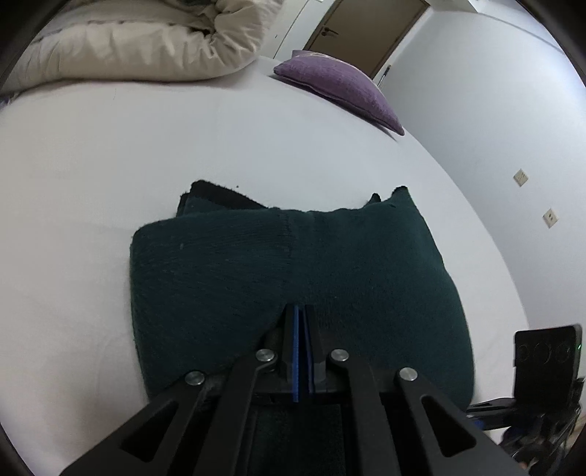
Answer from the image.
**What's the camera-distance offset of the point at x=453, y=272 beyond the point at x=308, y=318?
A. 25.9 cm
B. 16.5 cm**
B. 16.5 cm

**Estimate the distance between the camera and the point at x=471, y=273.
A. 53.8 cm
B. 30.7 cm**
B. 30.7 cm

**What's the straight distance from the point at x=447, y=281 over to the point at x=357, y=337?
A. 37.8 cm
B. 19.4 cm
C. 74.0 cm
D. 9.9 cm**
D. 9.9 cm

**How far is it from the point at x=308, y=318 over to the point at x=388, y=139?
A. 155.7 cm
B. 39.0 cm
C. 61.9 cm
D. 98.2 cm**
C. 61.9 cm

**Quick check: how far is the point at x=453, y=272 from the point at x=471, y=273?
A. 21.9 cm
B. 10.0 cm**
B. 10.0 cm

